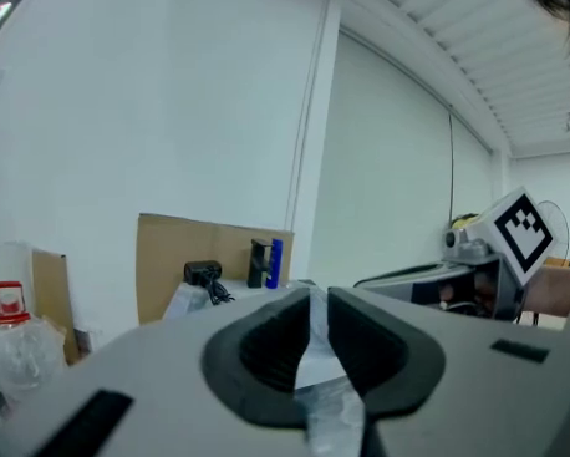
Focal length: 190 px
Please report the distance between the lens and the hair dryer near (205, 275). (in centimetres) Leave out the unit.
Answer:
60
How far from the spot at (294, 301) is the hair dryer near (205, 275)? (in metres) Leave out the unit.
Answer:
0.57
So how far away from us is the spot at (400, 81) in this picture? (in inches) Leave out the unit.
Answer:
44
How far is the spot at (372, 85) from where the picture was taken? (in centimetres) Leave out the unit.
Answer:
105
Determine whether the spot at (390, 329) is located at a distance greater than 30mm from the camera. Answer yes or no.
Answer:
yes
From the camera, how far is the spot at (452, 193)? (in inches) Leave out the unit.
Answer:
59
